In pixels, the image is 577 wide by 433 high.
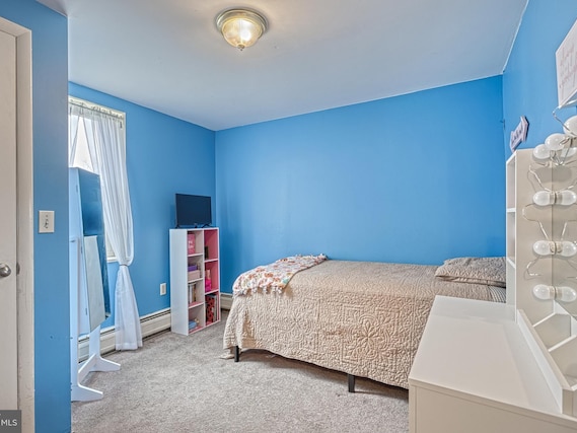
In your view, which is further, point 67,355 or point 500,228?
point 500,228

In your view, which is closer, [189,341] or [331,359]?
[331,359]

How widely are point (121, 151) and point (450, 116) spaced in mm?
3064

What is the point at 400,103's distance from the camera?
2897 millimetres

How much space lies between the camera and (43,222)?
1.45 metres

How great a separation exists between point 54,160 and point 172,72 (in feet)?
3.93

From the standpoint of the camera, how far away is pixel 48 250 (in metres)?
1.48

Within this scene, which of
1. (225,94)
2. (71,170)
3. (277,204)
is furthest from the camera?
(277,204)

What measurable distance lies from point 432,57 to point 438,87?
61 cm

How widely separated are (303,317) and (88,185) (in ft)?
6.10

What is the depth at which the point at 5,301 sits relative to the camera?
1249 mm

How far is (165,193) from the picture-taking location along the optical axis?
3.19 meters

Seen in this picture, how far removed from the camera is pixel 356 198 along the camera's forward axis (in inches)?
122

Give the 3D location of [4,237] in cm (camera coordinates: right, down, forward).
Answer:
(-128, 10, 126)

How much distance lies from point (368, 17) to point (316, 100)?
50.5 inches

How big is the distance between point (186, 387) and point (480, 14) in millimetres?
3012

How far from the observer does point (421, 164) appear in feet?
9.27

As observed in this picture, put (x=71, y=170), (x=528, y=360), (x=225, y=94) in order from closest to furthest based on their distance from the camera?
(x=528, y=360) → (x=71, y=170) → (x=225, y=94)

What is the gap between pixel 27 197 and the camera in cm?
134

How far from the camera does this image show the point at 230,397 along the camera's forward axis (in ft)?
6.35

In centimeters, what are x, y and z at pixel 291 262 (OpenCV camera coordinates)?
(3, 46, 292)

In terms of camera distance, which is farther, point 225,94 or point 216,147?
point 216,147

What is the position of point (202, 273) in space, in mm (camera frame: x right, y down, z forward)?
(-958, 629, 3189)
